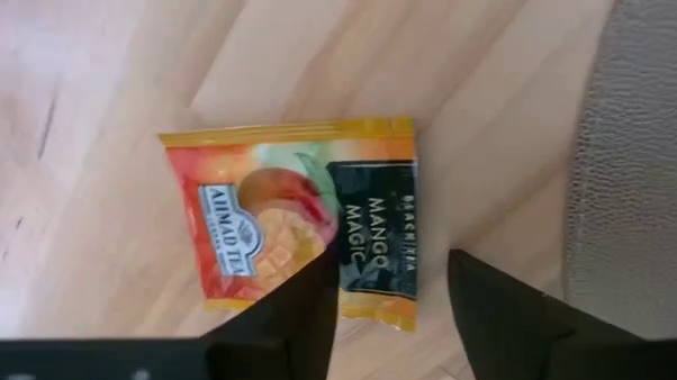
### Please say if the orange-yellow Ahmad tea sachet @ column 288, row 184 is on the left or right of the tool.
left

